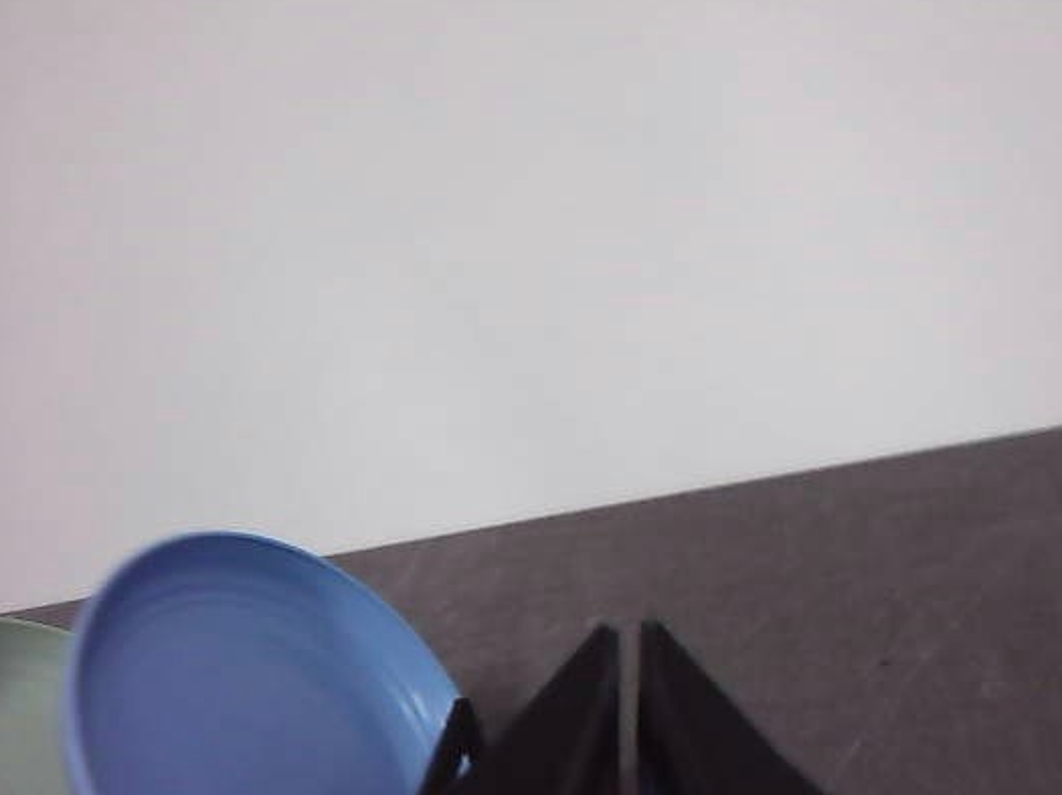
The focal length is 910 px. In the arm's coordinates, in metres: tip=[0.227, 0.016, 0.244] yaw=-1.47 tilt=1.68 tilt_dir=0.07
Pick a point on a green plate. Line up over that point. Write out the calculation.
Green plate: at (3, 765)
Where the gripper would land: below the image
Offset right in the image ≈ -0.312 m
Offset up in the image ≈ 0.244 m
Image right, in the arm's axes = (cos(yaw), sin(yaw)) = (cos(-1.47), sin(-1.47)) = (0.101, -0.995)
Image up, in the arm's axes = (-sin(yaw), cos(yaw)) = (0.995, 0.101)
Move = offset right · image right + offset up · image up = -0.312 · (0.101, -0.995) + 0.244 · (0.995, 0.101) = (0.211, 0.335) m
Goal = tip + move = (0.227, 0.016) + (0.211, 0.335) = (0.438, 0.351) m
Distance to move = √(0.211² + 0.335²) = 0.396 m
Already lined up (within 0.02 m)? 0.396 ≥ 0.02, so no
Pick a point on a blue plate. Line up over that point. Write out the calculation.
Blue plate: at (255, 723)
Where the gripper would land: below the image
Offset right in the image ≈ -0.169 m
Offset up in the image ≈ 0.198 m
Image right, in the arm's axes = (cos(yaw), sin(yaw)) = (cos(-1.47), sin(-1.47)) = (0.101, -0.995)
Image up, in the arm's axes = (-sin(yaw), cos(yaw)) = (0.995, 0.101)
Move = offset right · image right + offset up · image up = -0.169 · (0.101, -0.995) + 0.198 · (0.995, 0.101) = (0.180, 0.188) m
Goal = tip + move = (0.227, 0.016) + (0.180, 0.188) = (0.407, 0.204) m
Distance to move = √(0.180² + 0.188²) = 0.260 m
Already lined up (within 0.02 m)? 0.260 ≥ 0.02, so no
